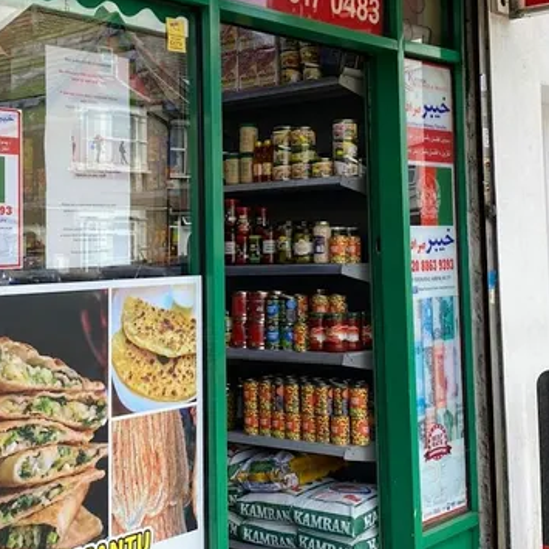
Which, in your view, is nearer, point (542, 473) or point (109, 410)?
point (109, 410)

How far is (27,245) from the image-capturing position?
108 inches

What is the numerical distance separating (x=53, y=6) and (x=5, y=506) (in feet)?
5.14

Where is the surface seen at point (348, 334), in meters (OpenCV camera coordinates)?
(0.37, 0.30, 4.26)

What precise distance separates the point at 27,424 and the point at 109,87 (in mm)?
1165

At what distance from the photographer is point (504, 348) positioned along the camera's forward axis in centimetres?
442

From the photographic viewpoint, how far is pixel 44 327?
2729mm

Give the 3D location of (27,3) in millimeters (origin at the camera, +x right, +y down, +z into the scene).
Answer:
(-773, -846, 2778)

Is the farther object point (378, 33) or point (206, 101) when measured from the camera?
point (378, 33)

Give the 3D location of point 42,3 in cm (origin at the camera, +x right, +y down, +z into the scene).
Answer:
(-73, -86, 282)

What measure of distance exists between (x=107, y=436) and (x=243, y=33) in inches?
104

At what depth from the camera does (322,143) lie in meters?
4.82

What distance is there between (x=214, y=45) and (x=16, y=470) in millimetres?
1647

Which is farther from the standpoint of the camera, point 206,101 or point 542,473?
point 542,473

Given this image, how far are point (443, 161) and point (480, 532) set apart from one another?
1925mm

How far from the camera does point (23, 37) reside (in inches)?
109

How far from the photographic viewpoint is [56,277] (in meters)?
2.82

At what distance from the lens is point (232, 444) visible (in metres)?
4.92

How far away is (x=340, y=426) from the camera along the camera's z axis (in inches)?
167

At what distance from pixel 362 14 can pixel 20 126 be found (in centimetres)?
184

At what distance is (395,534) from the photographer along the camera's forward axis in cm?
413
